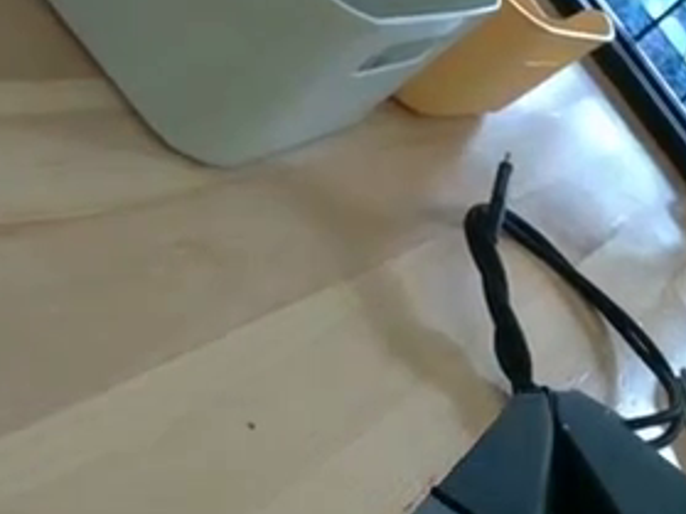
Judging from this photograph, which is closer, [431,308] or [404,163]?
[431,308]

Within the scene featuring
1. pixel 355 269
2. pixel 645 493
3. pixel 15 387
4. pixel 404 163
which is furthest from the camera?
pixel 404 163

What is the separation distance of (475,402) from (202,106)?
0.145 meters

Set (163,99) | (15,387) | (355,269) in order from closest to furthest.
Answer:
(15,387) → (163,99) → (355,269)

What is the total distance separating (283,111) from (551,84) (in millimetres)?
366

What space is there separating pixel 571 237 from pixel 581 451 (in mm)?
378

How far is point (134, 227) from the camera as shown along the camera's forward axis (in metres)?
0.248

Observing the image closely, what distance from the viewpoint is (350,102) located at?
1.000 ft

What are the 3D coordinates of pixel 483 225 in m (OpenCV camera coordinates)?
(0.060, -0.014, 0.337)

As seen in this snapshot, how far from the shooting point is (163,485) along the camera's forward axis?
0.204 metres

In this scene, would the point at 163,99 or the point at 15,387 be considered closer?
the point at 15,387

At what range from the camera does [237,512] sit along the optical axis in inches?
8.34

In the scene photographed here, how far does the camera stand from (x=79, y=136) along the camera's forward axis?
255 millimetres

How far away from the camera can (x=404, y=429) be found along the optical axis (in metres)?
0.269

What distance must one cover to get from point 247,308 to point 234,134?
0.057m

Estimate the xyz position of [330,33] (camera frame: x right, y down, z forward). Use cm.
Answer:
(-0.3, -6.3, 23.0)

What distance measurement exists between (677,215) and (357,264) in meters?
0.391

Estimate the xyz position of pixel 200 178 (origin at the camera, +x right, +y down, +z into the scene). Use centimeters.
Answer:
(-4.6, -2.6, 27.8)

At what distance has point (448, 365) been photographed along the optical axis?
30.4 centimetres

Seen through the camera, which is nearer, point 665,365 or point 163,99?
point 163,99

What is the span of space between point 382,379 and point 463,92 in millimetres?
175

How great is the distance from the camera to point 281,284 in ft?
0.896

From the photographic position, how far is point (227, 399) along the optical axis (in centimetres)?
23.1
